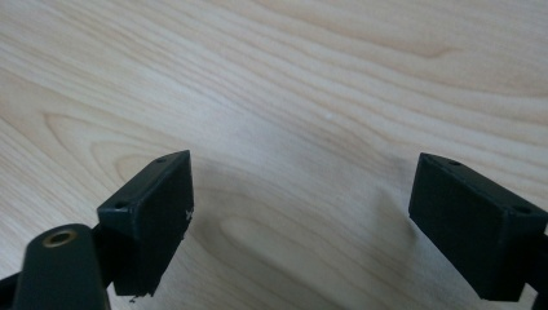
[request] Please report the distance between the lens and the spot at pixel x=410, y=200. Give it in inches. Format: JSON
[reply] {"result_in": 4.3}
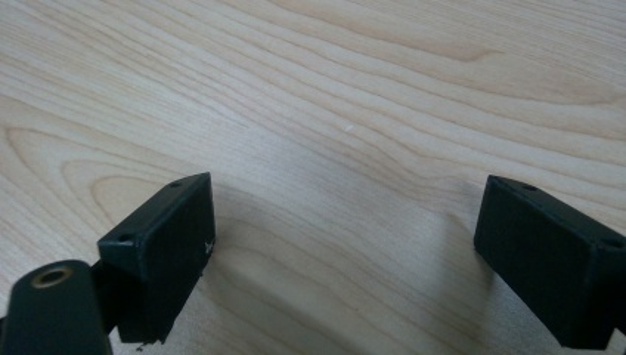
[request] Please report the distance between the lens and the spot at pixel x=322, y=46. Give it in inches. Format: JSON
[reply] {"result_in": 5.6}
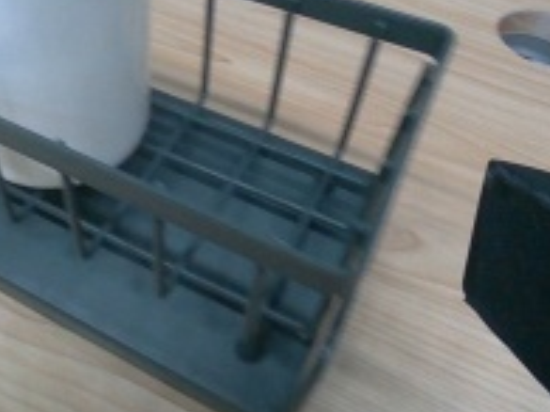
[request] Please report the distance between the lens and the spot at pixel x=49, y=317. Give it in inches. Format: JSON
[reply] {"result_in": 8.4}
